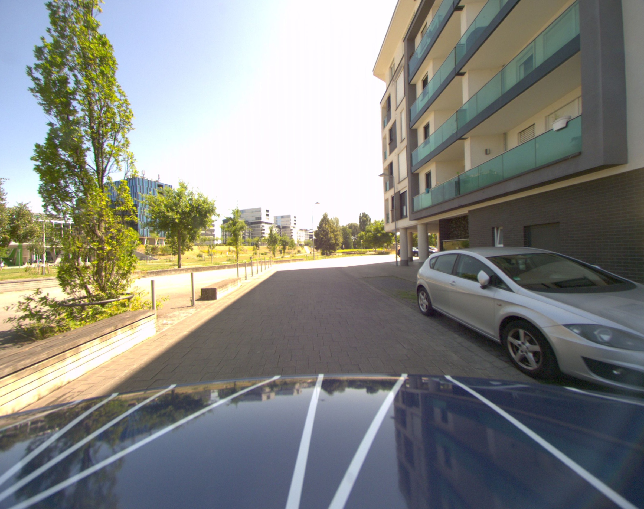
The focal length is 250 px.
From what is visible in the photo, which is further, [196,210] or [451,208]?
[196,210]

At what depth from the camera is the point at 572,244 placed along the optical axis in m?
6.76

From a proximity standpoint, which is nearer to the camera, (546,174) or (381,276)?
(546,174)

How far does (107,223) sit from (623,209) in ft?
38.2

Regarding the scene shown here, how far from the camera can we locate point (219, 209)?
2032 cm

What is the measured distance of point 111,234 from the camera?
19.1 ft

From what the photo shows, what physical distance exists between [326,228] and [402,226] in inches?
1030

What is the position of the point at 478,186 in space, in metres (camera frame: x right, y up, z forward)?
(6.02, 2.59, 9.47)

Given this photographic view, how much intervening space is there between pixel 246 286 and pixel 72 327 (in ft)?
21.9

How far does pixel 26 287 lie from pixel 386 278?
1588 cm

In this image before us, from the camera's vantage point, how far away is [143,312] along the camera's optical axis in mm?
5674

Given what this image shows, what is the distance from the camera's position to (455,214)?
39.2 feet

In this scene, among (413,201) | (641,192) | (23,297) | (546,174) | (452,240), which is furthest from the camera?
(413,201)

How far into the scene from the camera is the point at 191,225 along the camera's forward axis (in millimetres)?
19256

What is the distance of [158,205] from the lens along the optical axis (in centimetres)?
1912

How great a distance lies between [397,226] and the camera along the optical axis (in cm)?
1984

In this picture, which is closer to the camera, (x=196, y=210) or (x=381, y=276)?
(x=381, y=276)

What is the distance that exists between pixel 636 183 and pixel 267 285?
465 inches

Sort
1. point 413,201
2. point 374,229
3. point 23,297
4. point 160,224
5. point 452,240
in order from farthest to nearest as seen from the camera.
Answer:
1. point 374,229
2. point 160,224
3. point 413,201
4. point 452,240
5. point 23,297

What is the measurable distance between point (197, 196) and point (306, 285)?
12769mm

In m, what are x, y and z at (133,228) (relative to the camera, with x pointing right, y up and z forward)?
(-4.24, 0.57, 5.51)

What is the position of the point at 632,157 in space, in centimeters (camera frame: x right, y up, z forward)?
(680, 211, 539)

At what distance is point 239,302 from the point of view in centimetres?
814
